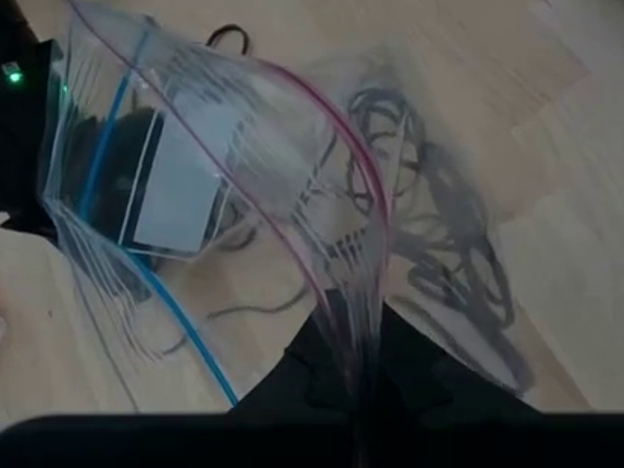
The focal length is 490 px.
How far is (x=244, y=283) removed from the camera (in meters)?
0.285

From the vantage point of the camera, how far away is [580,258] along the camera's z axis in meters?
0.209

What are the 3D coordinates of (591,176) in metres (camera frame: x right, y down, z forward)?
(0.122, -0.025, 0.211)

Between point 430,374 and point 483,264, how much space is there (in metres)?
0.171

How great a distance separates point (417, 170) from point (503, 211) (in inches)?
1.83

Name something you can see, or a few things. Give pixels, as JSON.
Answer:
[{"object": "clear bag", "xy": [220, 191]}]

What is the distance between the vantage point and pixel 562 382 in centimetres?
20.6

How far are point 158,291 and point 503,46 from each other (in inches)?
9.55

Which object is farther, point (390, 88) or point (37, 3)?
point (37, 3)

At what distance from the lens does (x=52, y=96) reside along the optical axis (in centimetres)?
23.2

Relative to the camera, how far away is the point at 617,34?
0.214 metres

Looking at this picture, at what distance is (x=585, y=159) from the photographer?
0.213m

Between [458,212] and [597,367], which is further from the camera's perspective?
[458,212]

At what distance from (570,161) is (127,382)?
0.928ft

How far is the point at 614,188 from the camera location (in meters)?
0.207

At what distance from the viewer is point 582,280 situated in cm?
20.8

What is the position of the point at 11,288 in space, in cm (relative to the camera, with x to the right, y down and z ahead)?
(-23.5, 4.3, 38.2)

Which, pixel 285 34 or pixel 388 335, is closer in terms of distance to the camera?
pixel 388 335
